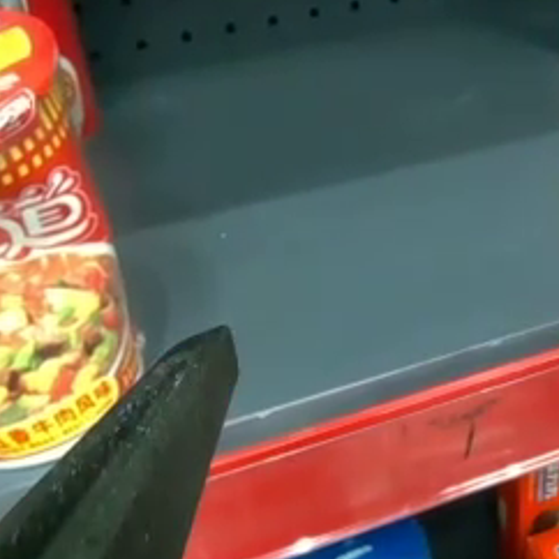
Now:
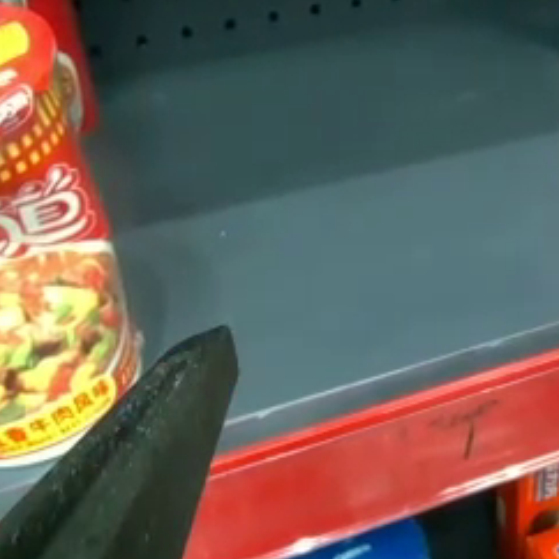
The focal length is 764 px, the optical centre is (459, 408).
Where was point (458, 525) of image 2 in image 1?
[459, 525]
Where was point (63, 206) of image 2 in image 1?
[65, 209]
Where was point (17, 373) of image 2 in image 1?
[20, 374]
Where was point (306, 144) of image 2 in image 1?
[305, 146]
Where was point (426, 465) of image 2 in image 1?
[426, 465]
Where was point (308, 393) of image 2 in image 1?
[309, 394]
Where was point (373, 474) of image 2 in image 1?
[373, 474]
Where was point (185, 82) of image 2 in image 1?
[186, 85]
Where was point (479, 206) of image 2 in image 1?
[478, 207]
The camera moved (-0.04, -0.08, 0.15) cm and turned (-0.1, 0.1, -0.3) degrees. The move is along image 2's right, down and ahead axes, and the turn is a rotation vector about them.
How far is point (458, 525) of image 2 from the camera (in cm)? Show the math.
Same point in image 1: (459, 525)
Lens distortion: small
With the camera's turn undone = (459, 525) rotated by (0.1, -0.1, 0.3) degrees = (457, 524)
Parallax in x = 457 - 458 = -1 px, too small to triangulate
Depth by eye ≈ 67.4 cm
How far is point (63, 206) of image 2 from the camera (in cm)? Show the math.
Same point in image 1: (65, 209)
Lens distortion: small
With the camera's turn undone = (65, 209) rotated by (0.1, -0.1, 0.3) degrees = (64, 205)
Parallax in x = 64 - 63 = 1 px, too small to triangulate
Depth by eye ≈ 20.2 cm
